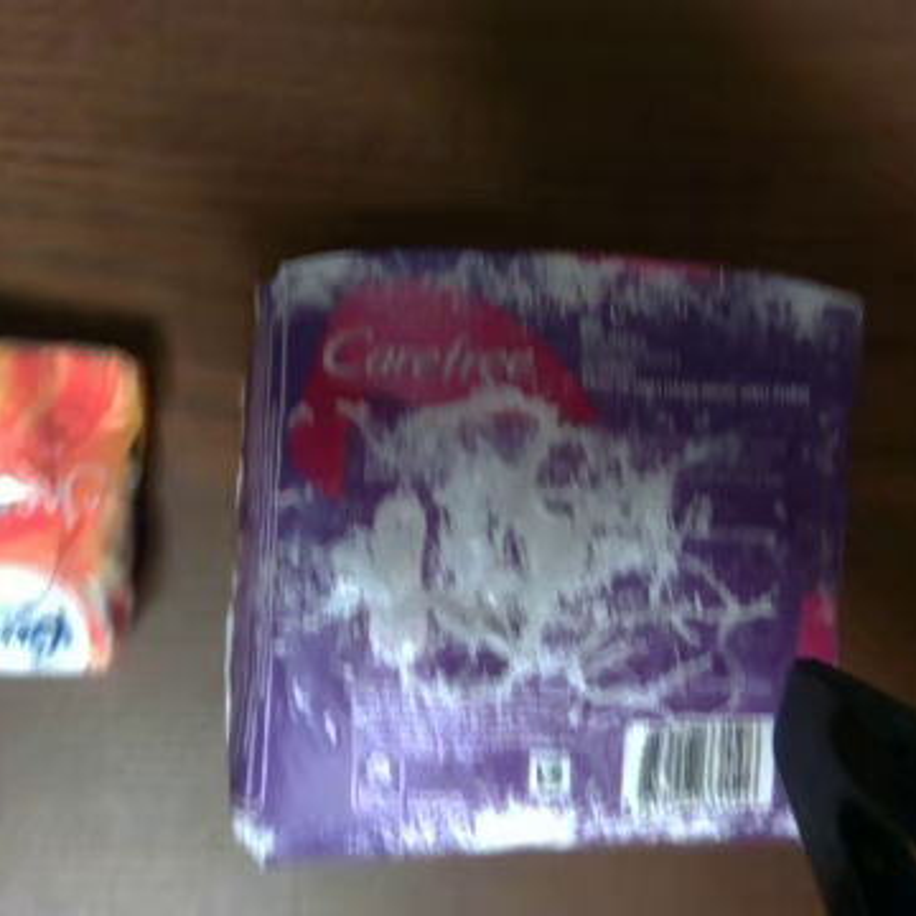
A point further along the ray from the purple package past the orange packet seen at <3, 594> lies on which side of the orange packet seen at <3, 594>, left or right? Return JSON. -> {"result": "left"}
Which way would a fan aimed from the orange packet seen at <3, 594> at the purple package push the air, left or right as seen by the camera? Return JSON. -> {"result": "right"}
